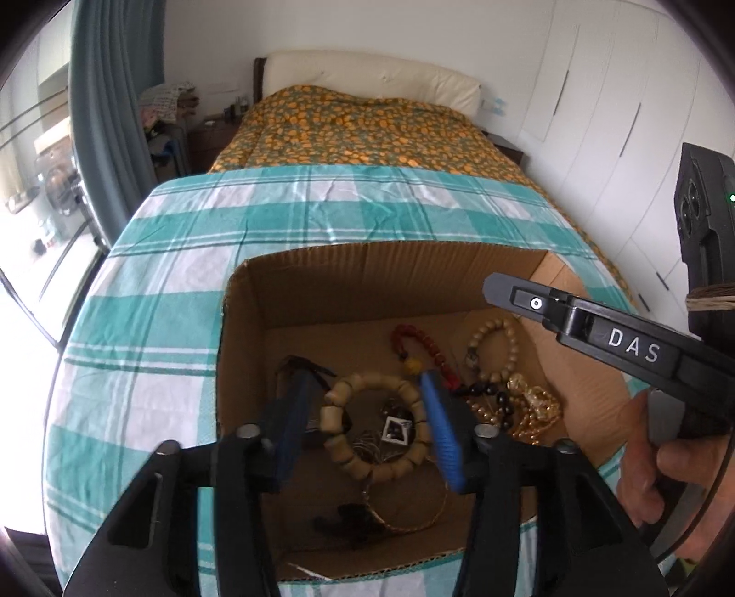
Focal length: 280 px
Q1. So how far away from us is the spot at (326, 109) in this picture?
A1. Approximately 146.8 centimetres.

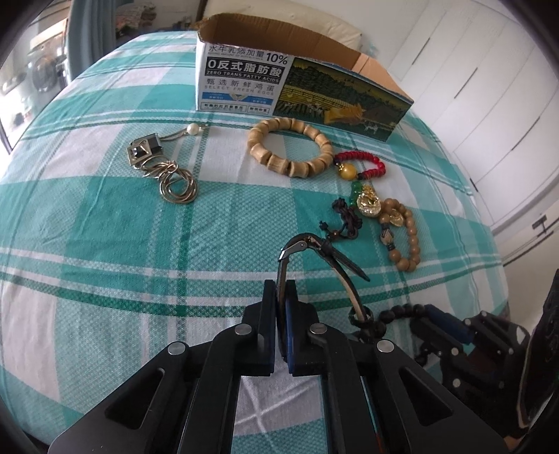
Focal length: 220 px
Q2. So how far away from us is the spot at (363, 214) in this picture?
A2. Approximately 17.9 centimetres.

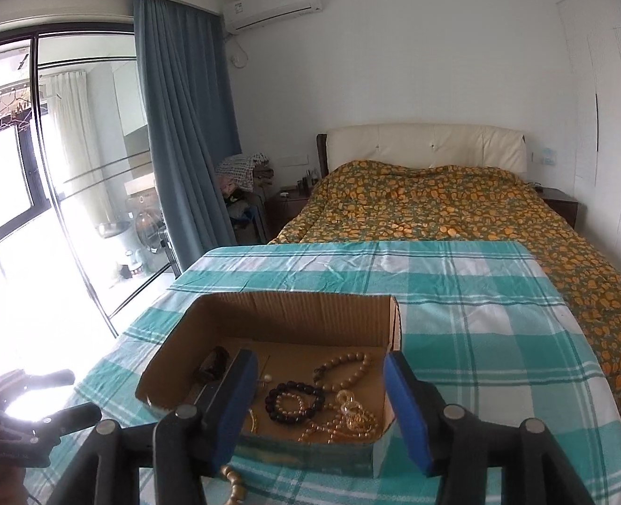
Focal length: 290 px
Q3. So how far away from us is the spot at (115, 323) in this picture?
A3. Approximately 154.3 centimetres.

